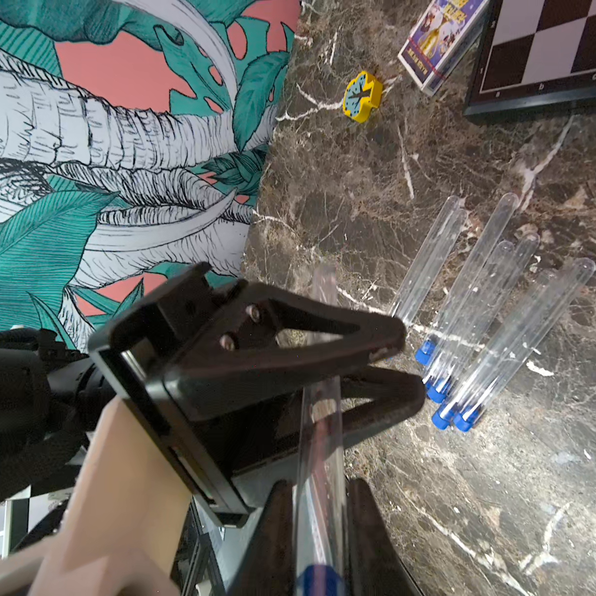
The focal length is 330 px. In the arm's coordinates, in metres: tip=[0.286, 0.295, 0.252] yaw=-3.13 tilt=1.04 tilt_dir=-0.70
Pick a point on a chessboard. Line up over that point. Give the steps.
Chessboard: pixel (556, 46)
Going straight down, the gripper lands at: (580, 413)
Gap right in the picture ≈ 0.016 m, ignoring height (the point only appears left of the landing spot because of the viewpoint)
Gap up in the picture ≈ 0.239 m
Picture right, in the arm's axes = (cos(yaw), sin(yaw)) = (cos(-3.13), sin(-3.13)) = (-1.000, -0.012)
Picture up, in the arm's axes = (-sin(yaw), cos(yaw)) = (0.012, -1.000)
Move = gap right × picture right + gap up × picture up = 0.016 × (-1.000, -0.012) + 0.239 × (0.012, -1.000) = (-0.013, -0.239) m
Goal = tip + move = (0.286, 0.295) + (-0.013, -0.239) = (0.273, 0.056) m
Distance to move = √((-0.013)² + (-0.239)²) = 0.239 m
Lined up already (within 0.02 m)? 0.239 ≥ 0.02, so no
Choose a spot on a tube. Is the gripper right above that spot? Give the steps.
Tube: pixel (466, 280)
Going straight down, the gripper lands at: (580, 413)
Gap right in the picture ≈ -0.073 m
Gap up in the picture ≈ 0.102 m
Picture right, in the arm's axes = (cos(yaw), sin(yaw)) = (cos(-3.13), sin(-3.13)) = (-1.000, -0.012)
Picture up, in the arm's axes = (-sin(yaw), cos(yaw)) = (0.012, -1.000)
Move = gap right × picture right + gap up × picture up = -0.073 × (-1.000, -0.012) + 0.102 × (0.012, -1.000) = (0.074, -0.101) m
Goal = tip + move = (0.286, 0.295) + (0.074, -0.101) = (0.360, 0.194) m
Distance to move = √(0.074² + (-0.101)²) = 0.125 m
Lined up (within 0.02 m)? 0.125 ≥ 0.02, so no
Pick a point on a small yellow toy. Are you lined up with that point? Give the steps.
Small yellow toy: pixel (357, 106)
Going straight down, the gripper lands at: (580, 413)
Gap right in the picture ≈ -0.189 m
Gap up in the picture ≈ 0.321 m
Picture right, in the arm's axes = (cos(yaw), sin(yaw)) = (cos(-3.13), sin(-3.13)) = (-1.000, -0.012)
Picture up, in the arm's axes = (-sin(yaw), cos(yaw)) = (0.012, -1.000)
Move = gap right × picture right + gap up × picture up = -0.189 × (-1.000, -0.012) + 0.321 × (0.012, -1.000) = (0.193, -0.319) m
Goal = tip + move = (0.286, 0.295) + (0.193, -0.319) = (0.479, -0.024) m
Distance to move = √(0.193² + (-0.319)²) = 0.373 m
Lined up (within 0.02 m)? 0.373 ≥ 0.02, so no
